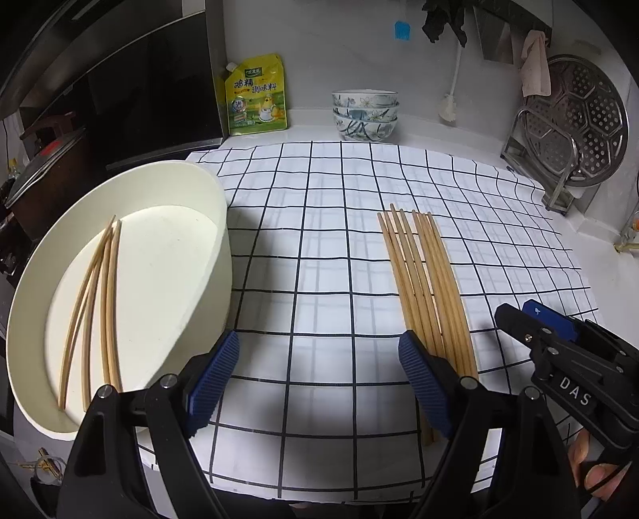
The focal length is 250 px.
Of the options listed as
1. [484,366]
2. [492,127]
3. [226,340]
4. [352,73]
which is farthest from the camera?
[492,127]

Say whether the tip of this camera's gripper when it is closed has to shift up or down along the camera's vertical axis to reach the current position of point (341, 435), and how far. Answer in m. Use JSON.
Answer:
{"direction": "down", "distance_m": 0.078}

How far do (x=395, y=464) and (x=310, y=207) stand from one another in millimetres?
268

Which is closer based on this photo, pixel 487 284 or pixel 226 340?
pixel 226 340

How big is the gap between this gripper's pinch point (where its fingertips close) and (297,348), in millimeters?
56

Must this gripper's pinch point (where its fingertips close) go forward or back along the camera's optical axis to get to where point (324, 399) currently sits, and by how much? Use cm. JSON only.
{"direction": "forward", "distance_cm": 2.2}

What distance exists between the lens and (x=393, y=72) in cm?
36.5

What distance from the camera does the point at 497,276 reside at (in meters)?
0.222

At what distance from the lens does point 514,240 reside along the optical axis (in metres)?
0.258

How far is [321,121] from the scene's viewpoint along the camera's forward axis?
458 millimetres

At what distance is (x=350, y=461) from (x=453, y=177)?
0.405m

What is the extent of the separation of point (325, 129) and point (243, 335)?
0.437 meters

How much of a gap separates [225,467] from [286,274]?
0.170 meters

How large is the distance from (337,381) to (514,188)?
1.467ft

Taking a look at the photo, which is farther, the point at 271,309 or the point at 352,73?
the point at 352,73

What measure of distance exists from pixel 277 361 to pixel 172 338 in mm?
91

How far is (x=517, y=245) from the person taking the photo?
25.3cm

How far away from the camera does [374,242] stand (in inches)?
9.75

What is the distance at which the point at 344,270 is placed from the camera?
0.736 feet

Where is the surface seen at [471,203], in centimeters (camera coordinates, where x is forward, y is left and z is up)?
(30.3, -22.4, 9.5)

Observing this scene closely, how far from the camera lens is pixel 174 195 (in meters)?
0.240

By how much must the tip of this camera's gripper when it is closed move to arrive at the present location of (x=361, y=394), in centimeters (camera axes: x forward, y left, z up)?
(2.4, -3.0, -5.5)

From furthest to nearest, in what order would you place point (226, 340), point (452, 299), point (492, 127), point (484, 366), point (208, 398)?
point (492, 127) > point (452, 299) > point (484, 366) > point (226, 340) > point (208, 398)

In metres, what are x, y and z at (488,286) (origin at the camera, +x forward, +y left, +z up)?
(0.213, -0.178, -0.020)

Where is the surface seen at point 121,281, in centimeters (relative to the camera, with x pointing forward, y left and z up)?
(18.4, 19.5, -1.3)

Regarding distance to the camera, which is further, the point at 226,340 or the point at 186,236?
the point at 186,236

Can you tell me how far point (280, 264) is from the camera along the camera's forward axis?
0.229 meters
